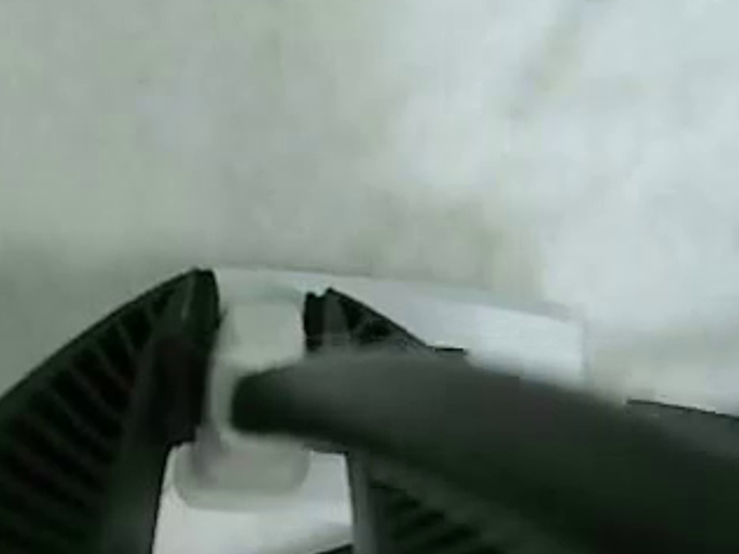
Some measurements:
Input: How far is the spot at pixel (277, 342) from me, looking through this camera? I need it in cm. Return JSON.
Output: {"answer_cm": 13}
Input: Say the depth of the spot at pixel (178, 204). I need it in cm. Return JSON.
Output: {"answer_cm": 16}
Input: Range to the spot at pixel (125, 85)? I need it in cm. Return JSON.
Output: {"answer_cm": 16}
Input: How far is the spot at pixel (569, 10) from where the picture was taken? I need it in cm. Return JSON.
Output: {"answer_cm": 16}
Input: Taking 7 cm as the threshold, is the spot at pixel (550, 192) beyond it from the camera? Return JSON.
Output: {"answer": true}
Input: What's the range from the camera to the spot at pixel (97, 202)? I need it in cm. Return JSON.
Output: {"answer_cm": 16}
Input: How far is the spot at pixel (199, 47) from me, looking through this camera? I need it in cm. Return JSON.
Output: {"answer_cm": 16}
